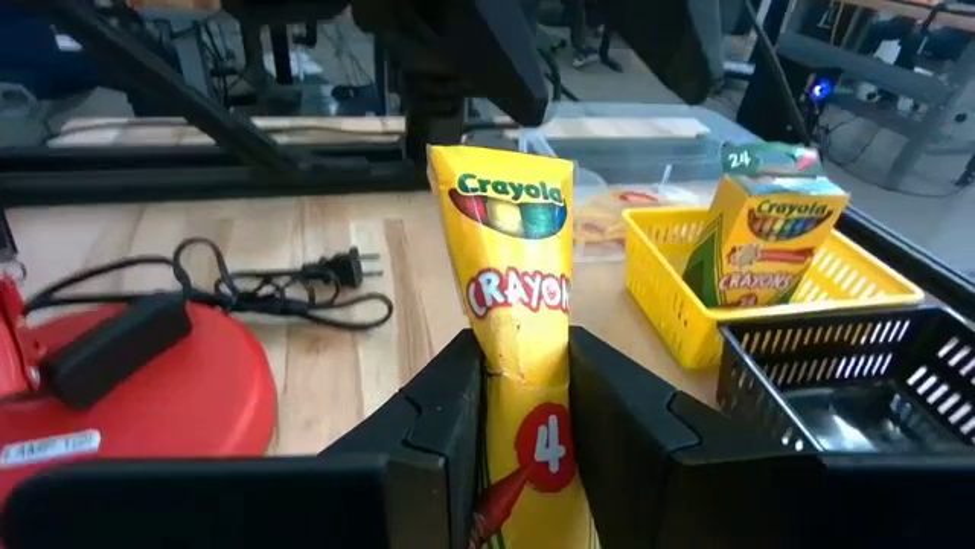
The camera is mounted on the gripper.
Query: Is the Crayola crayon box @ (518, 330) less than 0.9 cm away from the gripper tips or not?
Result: No
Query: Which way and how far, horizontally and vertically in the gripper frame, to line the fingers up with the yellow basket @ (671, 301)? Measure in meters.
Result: Right by 0.102 m, down by 0.067 m
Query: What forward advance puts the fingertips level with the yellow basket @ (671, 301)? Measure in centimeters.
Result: About 17.9 cm
